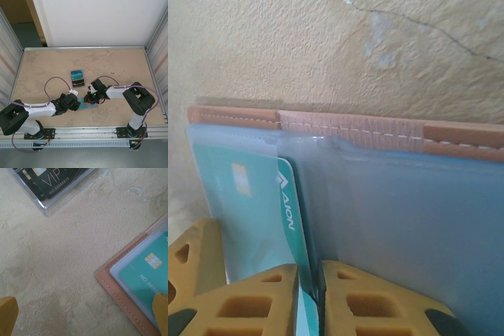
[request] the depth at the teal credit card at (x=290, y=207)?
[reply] About 85 millimetres
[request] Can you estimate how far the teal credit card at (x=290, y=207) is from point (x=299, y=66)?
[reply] About 38 millimetres
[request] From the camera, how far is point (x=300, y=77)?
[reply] About 78 millimetres
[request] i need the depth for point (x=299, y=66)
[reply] About 77 millimetres
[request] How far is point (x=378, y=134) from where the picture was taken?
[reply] About 66 millimetres
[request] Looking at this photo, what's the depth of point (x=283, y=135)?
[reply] About 82 millimetres
